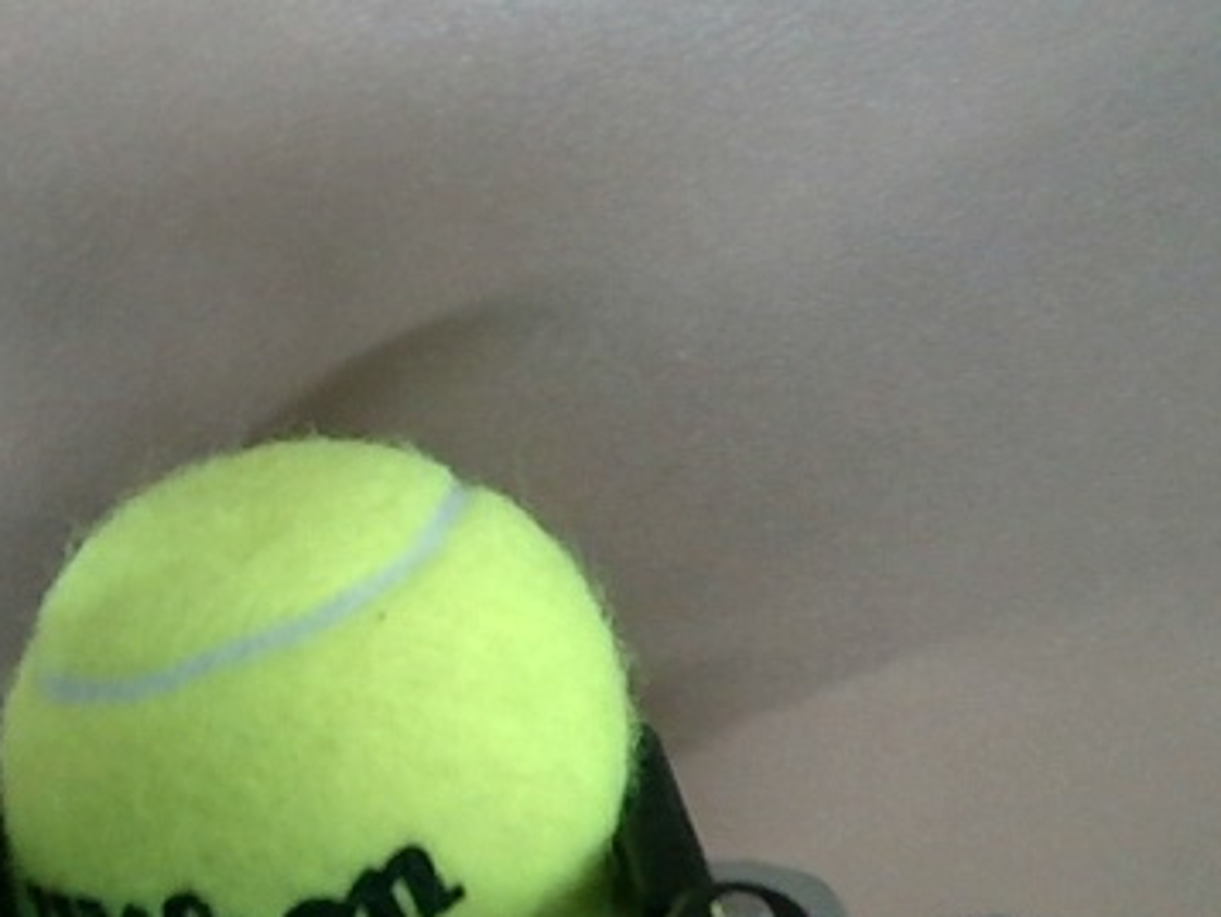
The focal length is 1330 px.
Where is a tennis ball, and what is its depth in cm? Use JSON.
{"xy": [319, 730], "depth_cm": 11.4}
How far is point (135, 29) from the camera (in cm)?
15.8
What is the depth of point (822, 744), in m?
0.179
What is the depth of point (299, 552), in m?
0.125
